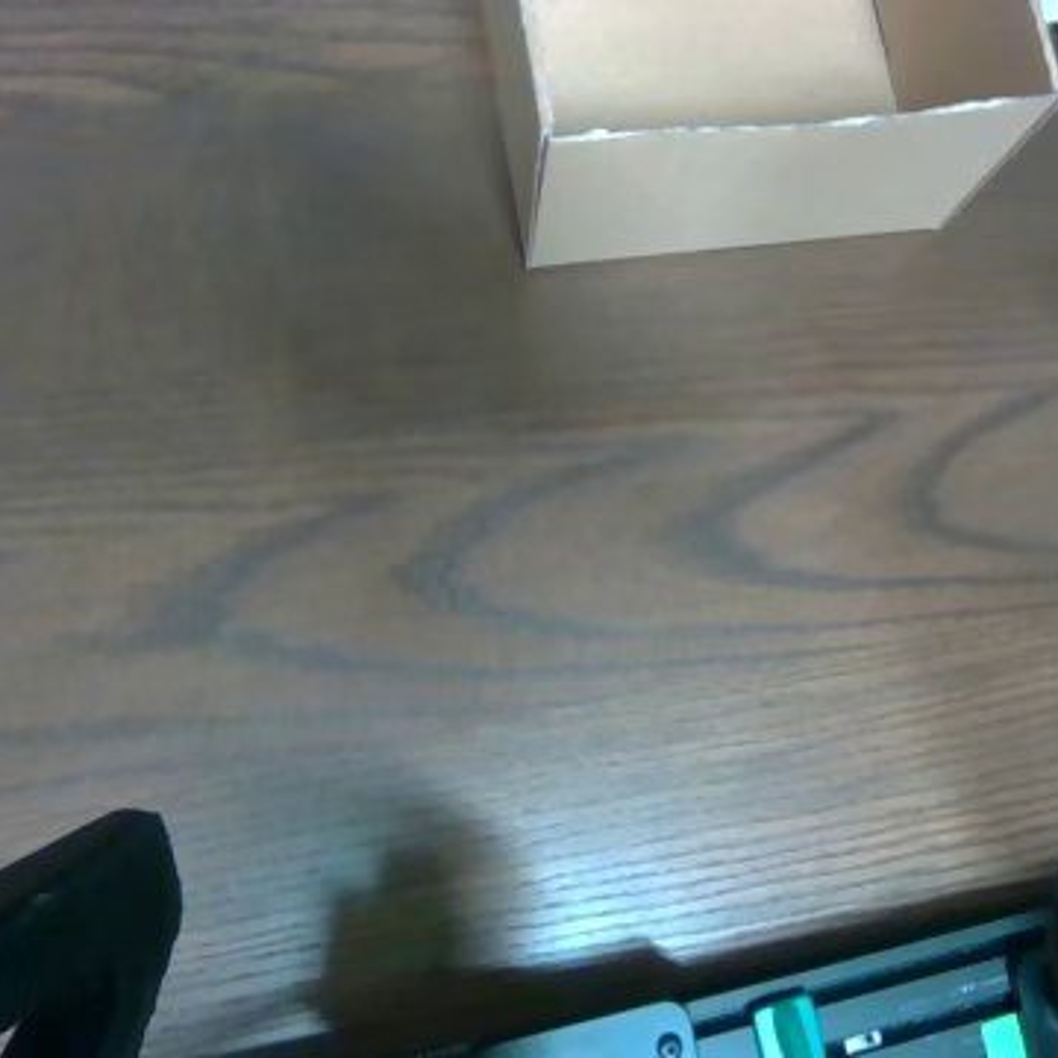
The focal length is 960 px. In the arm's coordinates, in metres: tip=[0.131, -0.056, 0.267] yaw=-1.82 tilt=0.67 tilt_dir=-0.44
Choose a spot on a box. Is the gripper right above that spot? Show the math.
Box: at (886, 92)
Where the gripper would land: (495, 759)
Error right in the picture ≈ 0.169 m
Error up in the picture ≈ 0.304 m
Picture right, in the arm's axes = (cos(yaw), sin(yaw)) = (cos(-1.82), sin(-1.82)) = (-0.247, -0.969)
Picture up, in the arm's axes = (-sin(yaw), cos(yaw)) = (0.969, -0.247)
Move = error right × picture right + error up × picture up = 0.169 × (-0.247, -0.969) + 0.304 × (0.969, -0.247) = (0.253, -0.239) m
Goal = tip + move = (0.131, -0.056) + (0.253, -0.239) = (0.384, -0.295) m
Length of the move = √(0.253² + (-0.239)²) = 0.348 m
Lined up (within 0.02 m)? 0.348 ≥ 0.02, so no
